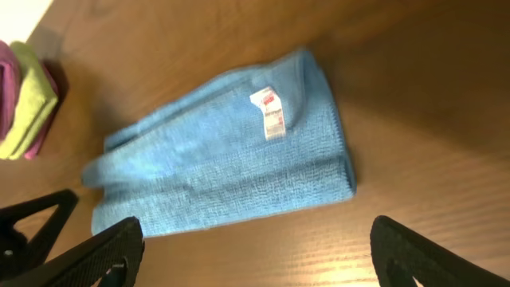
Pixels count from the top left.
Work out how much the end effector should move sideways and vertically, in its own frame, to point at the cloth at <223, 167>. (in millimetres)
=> left 26 millimeters; down 40 millimeters
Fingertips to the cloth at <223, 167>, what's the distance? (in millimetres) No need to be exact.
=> 130 millimeters
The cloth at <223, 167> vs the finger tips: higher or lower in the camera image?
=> higher
